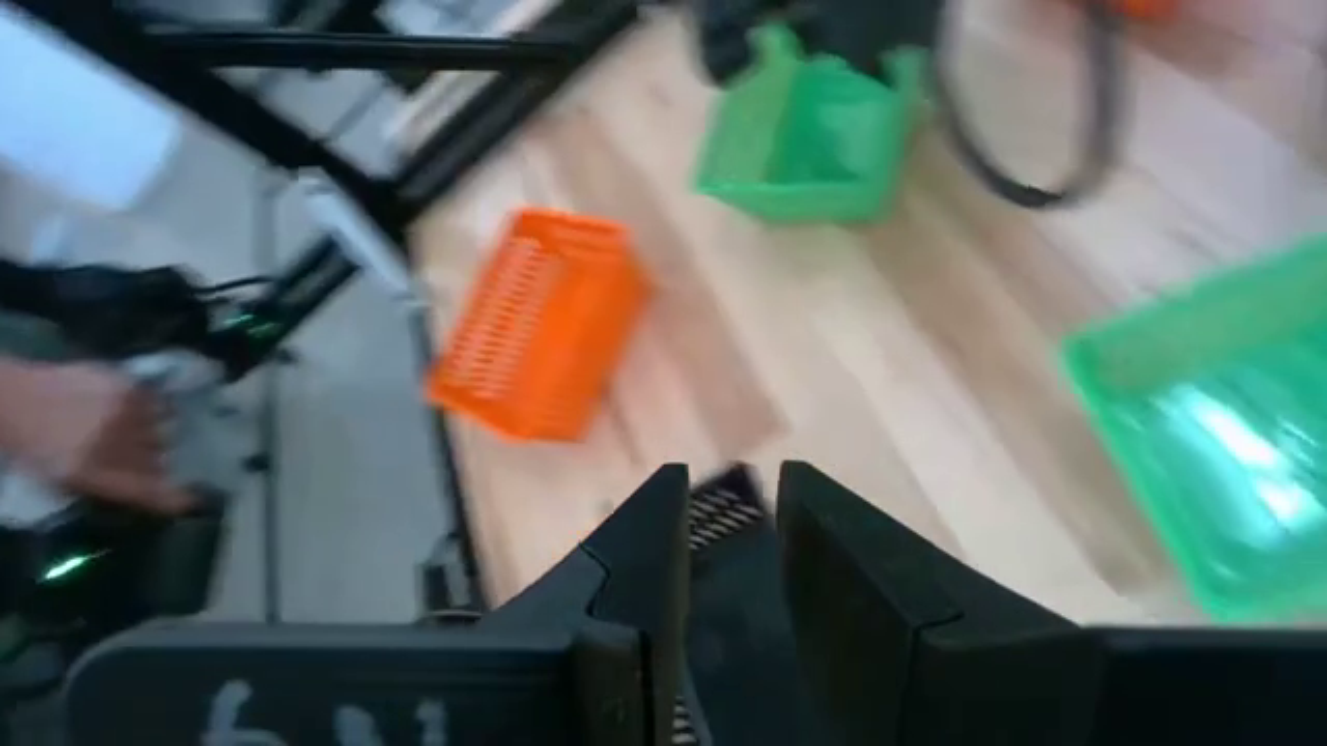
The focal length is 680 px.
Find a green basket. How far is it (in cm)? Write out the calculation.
Location: (809, 121)
Opposite edges: (721, 103), (903, 150)
Size in the image = √((903 − 721)² + (150 − 103)²) = 188 px
Real size ≈ 11.6 cm
Depth = focal length × real size / size in the image = 680 × 11.6 / 188 = 42.0 cm
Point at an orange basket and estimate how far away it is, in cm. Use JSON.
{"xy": [554, 303], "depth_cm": 51.5}
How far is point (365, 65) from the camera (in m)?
0.556
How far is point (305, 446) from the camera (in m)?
2.193
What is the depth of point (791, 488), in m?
0.098
